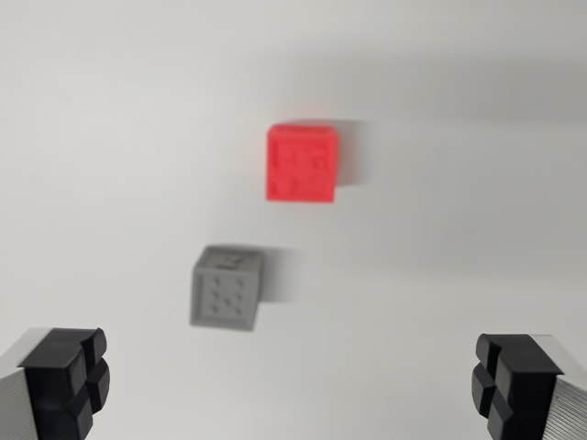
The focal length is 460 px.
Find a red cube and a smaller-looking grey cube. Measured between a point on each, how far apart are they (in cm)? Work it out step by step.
Red cube: pixel (303, 151), depth ≈ 35.7 cm
Smaller-looking grey cube: pixel (227, 272), depth ≈ 38.2 cm
Difference across the image ≈ 11.5 cm
Depth difference = 38.2 − 35.7 = 2.5 cm
Straight-line distance = √(difference across the image² + depth difference²) = √(11.5² + 2.5²) = 11.8 cm
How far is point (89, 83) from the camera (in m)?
0.393
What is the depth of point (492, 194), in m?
0.415
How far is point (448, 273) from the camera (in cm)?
43.6
